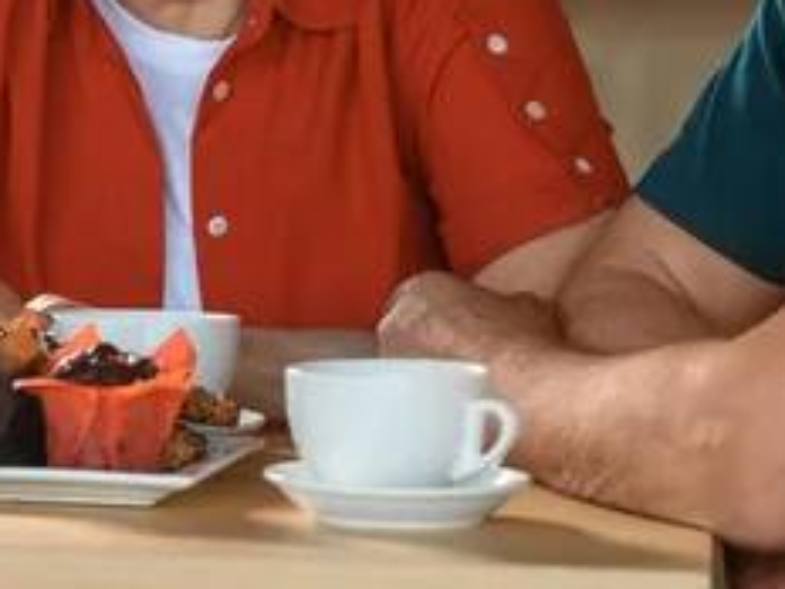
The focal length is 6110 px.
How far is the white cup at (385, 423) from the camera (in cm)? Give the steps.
Edge pixels: (287, 423), (518, 423)
Physical span ≈ 11.4 cm
Span in pixels = 518 - 287 = 231 px
Depth = focal length * physical span / span in pixels = 6110 * 11.4 / 231 = 301.5 cm
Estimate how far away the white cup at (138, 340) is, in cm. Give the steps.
Edge pixels: (51, 324), (238, 355)
Physical span ≈ 10.1 cm
Span in pixels = sqrt((238 - 51)^2 + (355 - 324)^2) = 190 px
Depth = focal length * physical span / span in pixels = 6110 * 10.1 / 190 = 324.8 cm
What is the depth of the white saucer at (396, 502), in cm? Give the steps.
Edge pixels: (263, 475), (529, 484)
Physical span ≈ 13.1 cm
Span in pixels = sqrt((529 - 263)^2 + (484 - 475)^2) = 266 px
Depth = focal length * physical span / span in pixels = 6110 * 13.1 / 266 = 300.9 cm
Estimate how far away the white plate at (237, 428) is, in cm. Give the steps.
Edge pixels: (186, 423), (266, 419)
Physical span ≈ 4.3 cm
Span in pixels = sqrt((266 - 186)^2 + (423 - 419)^2) = 80 px
Depth = focal length * physical span / span in pixels = 6110 * 4.3 / 80 = 328.4 cm
